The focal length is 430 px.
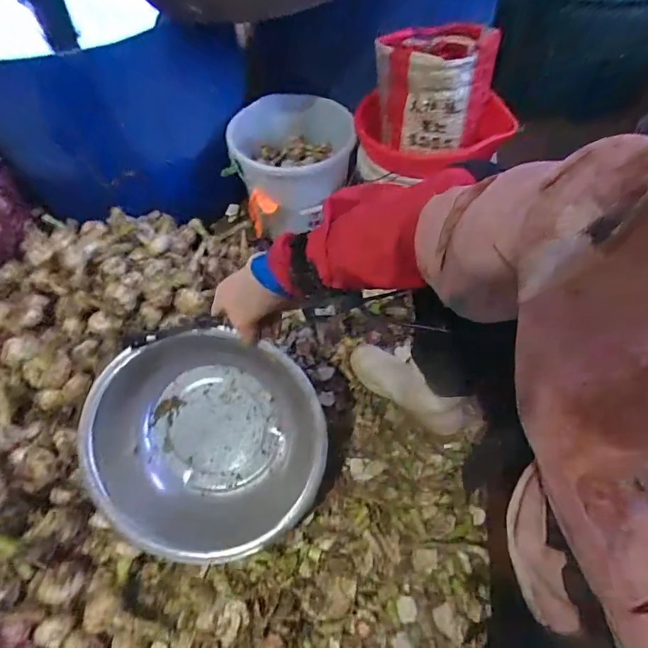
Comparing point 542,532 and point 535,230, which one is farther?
point 542,532

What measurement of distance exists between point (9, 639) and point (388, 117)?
97.9cm

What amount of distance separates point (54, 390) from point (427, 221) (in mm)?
607

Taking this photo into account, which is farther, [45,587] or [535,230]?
[45,587]

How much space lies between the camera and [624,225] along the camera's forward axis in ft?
0.701

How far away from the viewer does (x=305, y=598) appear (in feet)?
1.982

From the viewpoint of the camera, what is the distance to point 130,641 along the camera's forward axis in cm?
59.1

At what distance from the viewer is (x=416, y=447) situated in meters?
0.736

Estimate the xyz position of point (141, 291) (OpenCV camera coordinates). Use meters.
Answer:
(-0.301, -0.054, 0.707)

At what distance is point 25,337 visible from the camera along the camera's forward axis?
0.702 m

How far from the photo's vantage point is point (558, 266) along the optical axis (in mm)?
245

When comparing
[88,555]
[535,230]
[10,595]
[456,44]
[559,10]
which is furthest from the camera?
[559,10]

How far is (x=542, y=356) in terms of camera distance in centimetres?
27.3

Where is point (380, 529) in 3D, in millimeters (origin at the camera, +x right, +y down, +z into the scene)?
(86, 313, 654)

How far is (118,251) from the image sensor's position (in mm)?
817

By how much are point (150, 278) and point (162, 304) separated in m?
0.048

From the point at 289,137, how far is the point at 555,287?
85.9cm

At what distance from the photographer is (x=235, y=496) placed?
2.143ft

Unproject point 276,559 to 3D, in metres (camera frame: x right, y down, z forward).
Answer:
(-0.068, 0.342, 0.623)

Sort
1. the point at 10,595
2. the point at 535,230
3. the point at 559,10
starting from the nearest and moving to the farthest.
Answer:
the point at 535,230 → the point at 10,595 → the point at 559,10

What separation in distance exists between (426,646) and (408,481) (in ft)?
0.699

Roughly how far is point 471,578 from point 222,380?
46.6 centimetres
